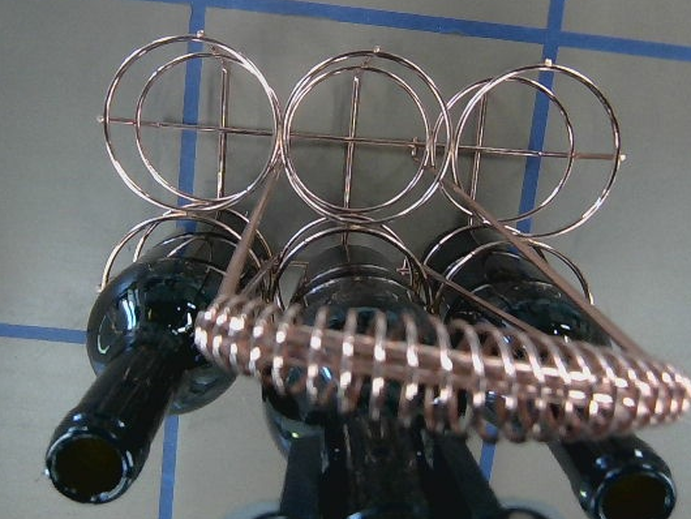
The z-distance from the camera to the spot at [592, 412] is 0.11 meters.
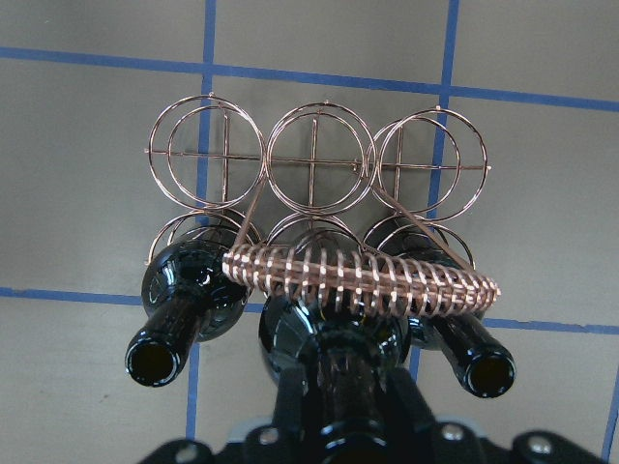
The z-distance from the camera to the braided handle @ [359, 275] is 0.14 meters.
